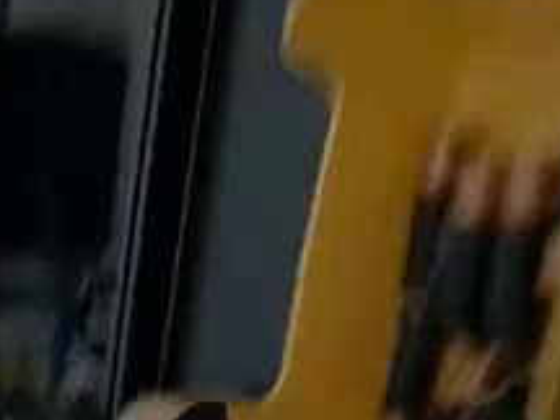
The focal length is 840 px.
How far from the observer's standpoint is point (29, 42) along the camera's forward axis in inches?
89.70

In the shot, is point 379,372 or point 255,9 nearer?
point 379,372

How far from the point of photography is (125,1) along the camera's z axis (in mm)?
2435

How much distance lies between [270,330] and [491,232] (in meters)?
0.123

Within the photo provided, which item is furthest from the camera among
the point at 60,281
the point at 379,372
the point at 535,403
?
the point at 60,281

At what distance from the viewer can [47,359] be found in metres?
2.616

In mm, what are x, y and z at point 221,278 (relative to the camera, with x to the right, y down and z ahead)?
(-25, 29, 351)

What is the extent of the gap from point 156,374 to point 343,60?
217 millimetres

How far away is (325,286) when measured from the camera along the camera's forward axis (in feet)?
0.773

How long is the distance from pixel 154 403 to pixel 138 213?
0.311 feet

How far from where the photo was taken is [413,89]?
0.233m

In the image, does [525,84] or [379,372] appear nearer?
[525,84]

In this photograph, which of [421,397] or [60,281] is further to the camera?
[60,281]

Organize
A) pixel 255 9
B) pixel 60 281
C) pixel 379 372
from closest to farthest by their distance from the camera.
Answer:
pixel 379 372, pixel 255 9, pixel 60 281

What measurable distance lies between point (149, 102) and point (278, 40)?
3.13 inches

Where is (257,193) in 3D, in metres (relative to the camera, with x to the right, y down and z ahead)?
(-0.009, -0.006, 0.332)

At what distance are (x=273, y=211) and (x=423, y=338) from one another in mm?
108

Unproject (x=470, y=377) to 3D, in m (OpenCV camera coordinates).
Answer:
(0.049, 0.044, 0.216)

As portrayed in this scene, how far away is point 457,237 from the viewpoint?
0.738 ft

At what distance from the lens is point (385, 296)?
0.242 m

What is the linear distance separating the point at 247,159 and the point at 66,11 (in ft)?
8.686

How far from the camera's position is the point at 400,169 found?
238 millimetres

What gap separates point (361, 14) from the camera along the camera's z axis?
0.211 metres
